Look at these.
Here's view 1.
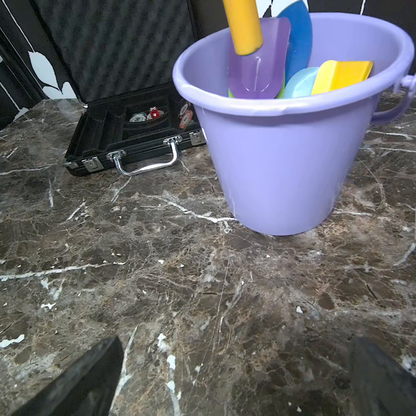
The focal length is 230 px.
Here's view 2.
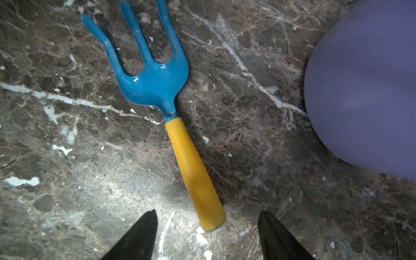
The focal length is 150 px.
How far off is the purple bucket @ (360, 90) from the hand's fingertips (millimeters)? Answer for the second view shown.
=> 133 millimeters.
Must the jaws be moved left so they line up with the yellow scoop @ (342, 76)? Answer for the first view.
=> No.
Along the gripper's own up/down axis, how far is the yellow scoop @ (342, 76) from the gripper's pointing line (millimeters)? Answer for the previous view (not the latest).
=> 100 millimeters up.
